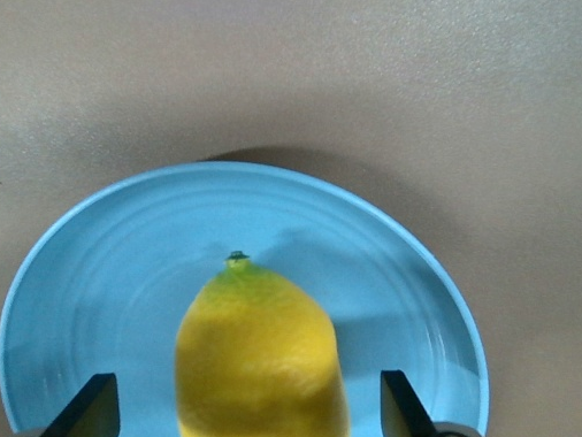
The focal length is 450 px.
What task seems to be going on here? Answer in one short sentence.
The gripper seems to be either picking up a fruit from a dish or placing it there.
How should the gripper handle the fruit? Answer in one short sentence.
Close the jaws gently around its sides so it is held firmly without being squashed.
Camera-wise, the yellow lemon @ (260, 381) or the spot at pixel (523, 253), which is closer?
the yellow lemon @ (260, 381)
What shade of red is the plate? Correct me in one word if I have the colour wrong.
Blue
